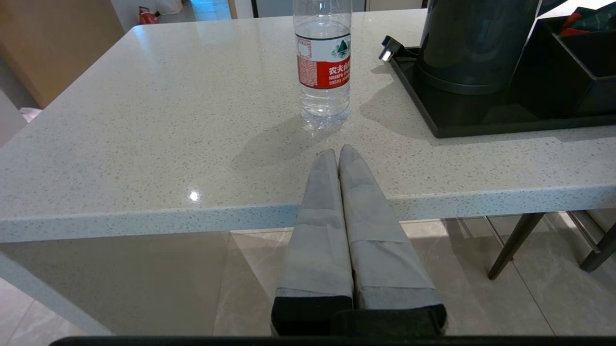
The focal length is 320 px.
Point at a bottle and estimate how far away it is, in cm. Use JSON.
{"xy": [321, 16], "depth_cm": 31.9}
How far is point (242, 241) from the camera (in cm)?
143.2
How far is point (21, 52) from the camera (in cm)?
171.7
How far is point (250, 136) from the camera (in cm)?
40.9
